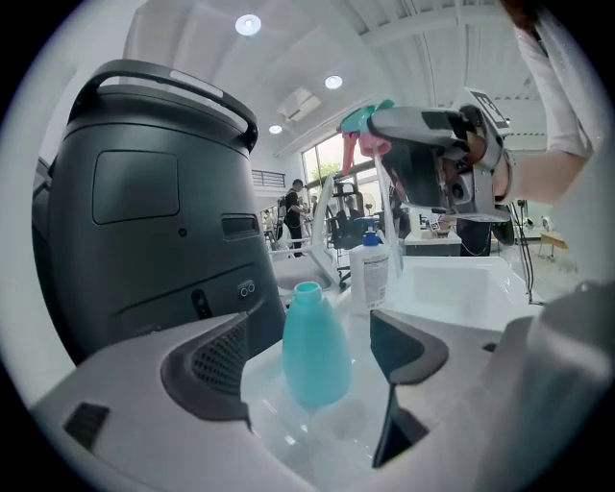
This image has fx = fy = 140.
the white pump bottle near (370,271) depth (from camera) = 257 mm
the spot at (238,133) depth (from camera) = 341 mm
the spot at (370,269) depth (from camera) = 257 mm
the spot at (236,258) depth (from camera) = 320 mm
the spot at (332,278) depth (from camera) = 648 mm
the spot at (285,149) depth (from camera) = 5859 mm
